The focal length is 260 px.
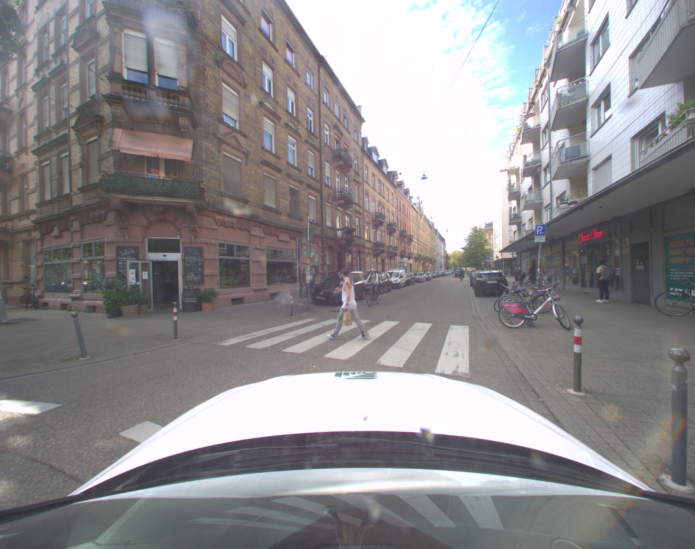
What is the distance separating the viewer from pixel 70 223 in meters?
12.2

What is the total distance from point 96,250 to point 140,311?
165 inches

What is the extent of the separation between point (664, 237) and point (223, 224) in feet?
54.3

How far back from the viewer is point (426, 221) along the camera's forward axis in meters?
75.2

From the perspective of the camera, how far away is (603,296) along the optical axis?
1055cm

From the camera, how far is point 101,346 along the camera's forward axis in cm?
605

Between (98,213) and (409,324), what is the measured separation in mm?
13193

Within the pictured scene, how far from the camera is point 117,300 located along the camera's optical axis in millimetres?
9645

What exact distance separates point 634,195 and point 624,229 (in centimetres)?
352

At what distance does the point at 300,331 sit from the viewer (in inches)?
278

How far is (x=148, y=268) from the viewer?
10955 mm

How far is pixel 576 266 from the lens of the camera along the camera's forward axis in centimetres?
1519

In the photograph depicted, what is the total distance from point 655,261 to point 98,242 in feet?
68.7

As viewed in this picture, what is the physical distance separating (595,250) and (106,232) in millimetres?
23023

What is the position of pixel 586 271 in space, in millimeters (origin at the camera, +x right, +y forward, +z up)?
(12857, 14311, 61)

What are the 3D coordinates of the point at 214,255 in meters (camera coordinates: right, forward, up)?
(-6.30, 11.91, 0.80)

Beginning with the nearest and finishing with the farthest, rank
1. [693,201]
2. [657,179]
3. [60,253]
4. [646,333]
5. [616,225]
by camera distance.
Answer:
[646,333] < [657,179] < [693,201] < [616,225] < [60,253]

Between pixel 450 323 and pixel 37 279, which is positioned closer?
pixel 450 323

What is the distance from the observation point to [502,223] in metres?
44.0

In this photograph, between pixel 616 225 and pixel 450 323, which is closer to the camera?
pixel 450 323

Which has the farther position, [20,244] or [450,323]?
[20,244]

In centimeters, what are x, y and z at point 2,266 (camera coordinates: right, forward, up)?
(-2248, 1671, 43)

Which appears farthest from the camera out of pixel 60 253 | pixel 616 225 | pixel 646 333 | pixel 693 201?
pixel 60 253
